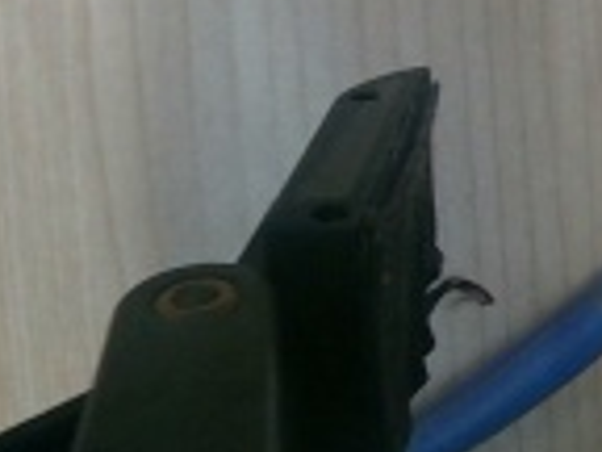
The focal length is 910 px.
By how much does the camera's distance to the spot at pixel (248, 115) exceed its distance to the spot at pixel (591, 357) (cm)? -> Close to 2.1 cm.
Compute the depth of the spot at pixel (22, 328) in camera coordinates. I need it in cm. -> I'd estimate 18.3 cm.
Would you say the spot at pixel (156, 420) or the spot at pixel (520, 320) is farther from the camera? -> I'd go with the spot at pixel (520, 320).
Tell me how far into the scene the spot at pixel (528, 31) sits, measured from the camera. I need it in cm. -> 13.5 cm or so.
